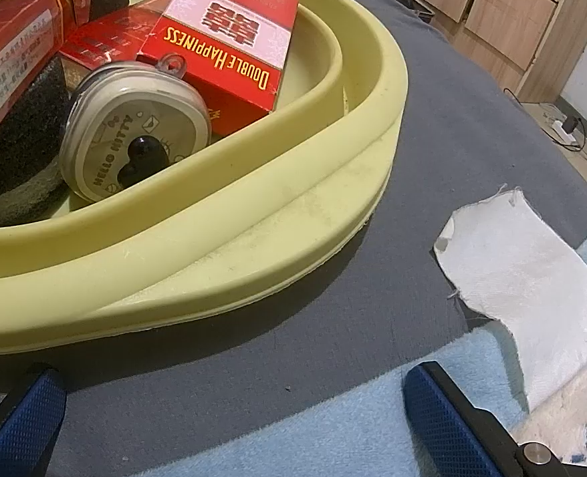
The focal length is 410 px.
- Estimate depth: the surface at (21, 443). Answer in centimetres. Roughly is fine. Number only.
= 7
- How far is the surface at (410, 3) from me, looking through this camera? Answer in centimetres. Roughly is fine. Number only.
= 150
- Quick one: depth of the surface at (402, 383)? Answer in centimetres. Roughly is fine. Number only.
= 12
- Please compute the straight-line distance between the surface at (53, 415) and the surface at (167, 23). Answer in centimetres. Roughly is fine. Number only.
= 13
